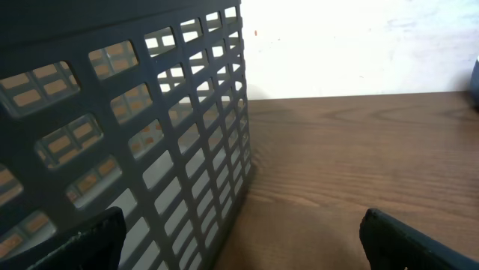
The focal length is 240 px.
my fingertips and the grey basket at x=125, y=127: how far apart? (Unit: centimeters) Answer: The distance from the fingertips to the grey basket is 7.4 cm.
